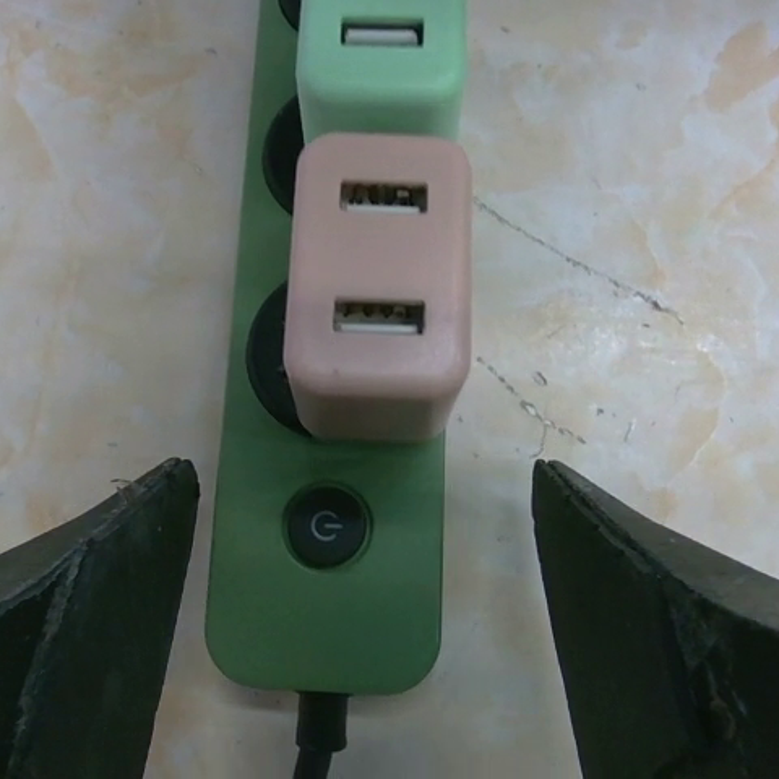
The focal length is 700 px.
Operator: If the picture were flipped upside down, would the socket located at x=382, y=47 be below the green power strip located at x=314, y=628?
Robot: yes
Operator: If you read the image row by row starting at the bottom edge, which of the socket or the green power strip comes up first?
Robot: the green power strip
